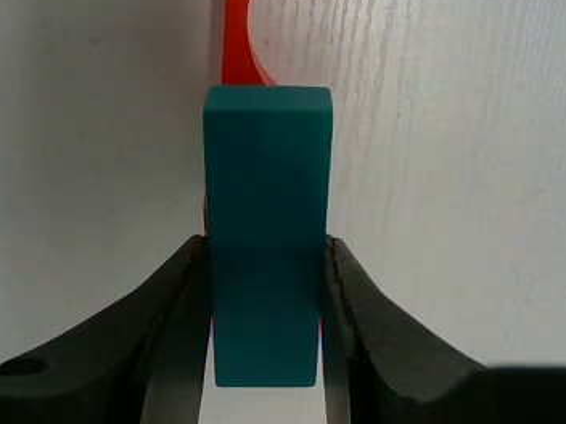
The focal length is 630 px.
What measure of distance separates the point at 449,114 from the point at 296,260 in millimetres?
113

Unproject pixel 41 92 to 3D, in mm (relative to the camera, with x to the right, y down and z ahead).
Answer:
(-81, -40, 210)

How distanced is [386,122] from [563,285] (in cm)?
10.6

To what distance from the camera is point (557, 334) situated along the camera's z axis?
0.269m

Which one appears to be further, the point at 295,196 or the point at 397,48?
the point at 397,48

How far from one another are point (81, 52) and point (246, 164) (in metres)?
0.109

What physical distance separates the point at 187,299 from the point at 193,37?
0.397ft

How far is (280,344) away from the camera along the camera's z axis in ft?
0.487

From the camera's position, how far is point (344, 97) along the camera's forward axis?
21.9cm

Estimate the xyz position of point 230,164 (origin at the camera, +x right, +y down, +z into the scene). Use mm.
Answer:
(-10, -9, 125)

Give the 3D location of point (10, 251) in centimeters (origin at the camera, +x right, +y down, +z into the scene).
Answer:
(-10.0, 1.4, 23.4)

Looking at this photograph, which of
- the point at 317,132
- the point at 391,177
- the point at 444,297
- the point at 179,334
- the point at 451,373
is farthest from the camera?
the point at 444,297

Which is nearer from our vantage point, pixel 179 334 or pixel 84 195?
pixel 179 334

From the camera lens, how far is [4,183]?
0.223 m

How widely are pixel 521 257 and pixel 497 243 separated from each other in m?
0.013

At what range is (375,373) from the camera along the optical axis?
2.87 inches

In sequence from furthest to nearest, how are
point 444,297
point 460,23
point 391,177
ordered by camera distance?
point 444,297
point 391,177
point 460,23

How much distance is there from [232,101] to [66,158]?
0.389 feet

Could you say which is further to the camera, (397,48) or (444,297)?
(444,297)

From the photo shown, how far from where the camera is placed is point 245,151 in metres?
0.123

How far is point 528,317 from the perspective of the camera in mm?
264

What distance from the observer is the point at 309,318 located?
145 millimetres

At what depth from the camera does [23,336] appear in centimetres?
25.0
